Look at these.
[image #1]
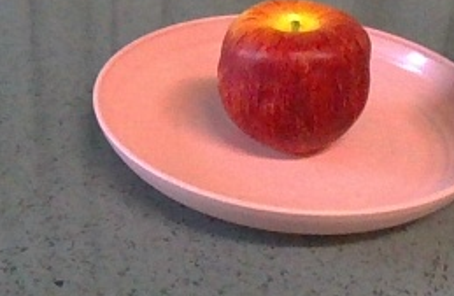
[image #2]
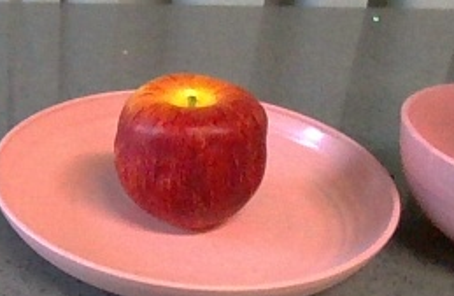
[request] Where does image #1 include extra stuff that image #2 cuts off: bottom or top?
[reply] bottom
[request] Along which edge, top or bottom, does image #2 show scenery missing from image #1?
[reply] top
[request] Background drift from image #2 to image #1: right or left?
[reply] right
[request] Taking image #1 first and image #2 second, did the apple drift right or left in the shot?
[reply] left
